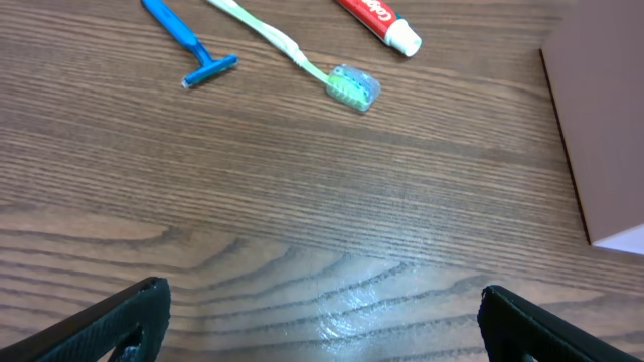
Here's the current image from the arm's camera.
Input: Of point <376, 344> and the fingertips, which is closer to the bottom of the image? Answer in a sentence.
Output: Point <376, 344> is closer to the bottom edge than the fingertips.
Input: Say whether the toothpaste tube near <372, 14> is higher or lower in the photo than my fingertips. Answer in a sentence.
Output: In the photo, the toothpaste tube near <372, 14> appears higher than the fingertips.
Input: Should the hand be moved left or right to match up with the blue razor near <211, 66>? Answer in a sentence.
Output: Horizontally, the blue razor near <211, 66> is offset from the gripper to the left.
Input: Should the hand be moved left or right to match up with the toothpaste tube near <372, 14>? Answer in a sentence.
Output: Horizontally, the toothpaste tube near <372, 14> is offset from the gripper to the right.
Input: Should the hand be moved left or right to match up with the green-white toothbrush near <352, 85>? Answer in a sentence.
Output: Horizontally, the green-white toothbrush near <352, 85> is offset from the gripper to the right.
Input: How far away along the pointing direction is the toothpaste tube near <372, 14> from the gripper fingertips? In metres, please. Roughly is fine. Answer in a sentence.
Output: Along the gripper's pointing direction, the toothpaste tube near <372, 14> lies ahead of the fingertips by 0.23 metres.
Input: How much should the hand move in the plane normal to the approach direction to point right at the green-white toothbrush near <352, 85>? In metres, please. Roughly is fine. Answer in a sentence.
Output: To line the gripper up with the green-white toothbrush near <352, 85> in its own frame, it should move 0.02 metres to the right and 0.03 metres up.
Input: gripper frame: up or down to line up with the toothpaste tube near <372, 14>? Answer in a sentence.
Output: In the gripper's frame, the vertical direction toward the toothpaste tube near <372, 14> is up.
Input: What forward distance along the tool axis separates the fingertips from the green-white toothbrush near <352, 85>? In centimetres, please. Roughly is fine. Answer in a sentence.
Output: Counting only the direction the gripper points, the green-white toothbrush near <352, 85> is ahead of the jaw tips by 17 centimetres.
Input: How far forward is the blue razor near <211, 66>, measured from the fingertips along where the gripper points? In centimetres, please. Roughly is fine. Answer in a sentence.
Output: The fingertips would draw even with the blue razor near <211, 66> after a forward move of 17 centimetres.
